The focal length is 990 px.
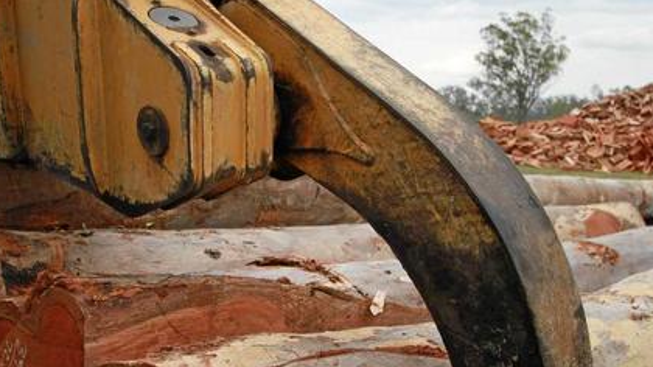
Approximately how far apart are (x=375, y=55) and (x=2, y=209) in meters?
1.93

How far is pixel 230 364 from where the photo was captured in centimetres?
257

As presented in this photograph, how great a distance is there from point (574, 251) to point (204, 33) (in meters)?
3.35

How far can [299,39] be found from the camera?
9.45 feet

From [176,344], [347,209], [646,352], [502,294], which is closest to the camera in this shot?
[502,294]

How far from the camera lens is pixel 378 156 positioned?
9.00 ft

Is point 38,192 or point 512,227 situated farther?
point 38,192

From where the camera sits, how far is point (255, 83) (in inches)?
110

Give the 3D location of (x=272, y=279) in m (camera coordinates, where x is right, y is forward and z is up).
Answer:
(-0.19, 3.57, -0.35)

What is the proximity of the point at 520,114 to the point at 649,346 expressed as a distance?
1089 inches

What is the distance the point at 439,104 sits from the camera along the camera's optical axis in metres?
2.83

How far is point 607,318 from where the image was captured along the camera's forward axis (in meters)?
3.90

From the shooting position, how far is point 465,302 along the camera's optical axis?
2.62 metres

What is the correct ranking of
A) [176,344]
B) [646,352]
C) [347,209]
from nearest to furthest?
[176,344] < [646,352] < [347,209]

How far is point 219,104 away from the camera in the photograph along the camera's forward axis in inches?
107

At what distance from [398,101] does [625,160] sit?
43.0 feet

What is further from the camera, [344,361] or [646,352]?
[646,352]

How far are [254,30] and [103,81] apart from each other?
0.48 m

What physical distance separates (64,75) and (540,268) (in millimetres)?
1583

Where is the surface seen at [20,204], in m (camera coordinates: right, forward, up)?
(-1.29, 4.15, -0.09)

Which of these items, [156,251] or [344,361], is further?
[156,251]

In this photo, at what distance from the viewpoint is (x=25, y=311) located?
9.66 ft

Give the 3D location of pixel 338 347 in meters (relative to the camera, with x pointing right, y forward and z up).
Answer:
(0.03, 2.95, -0.49)
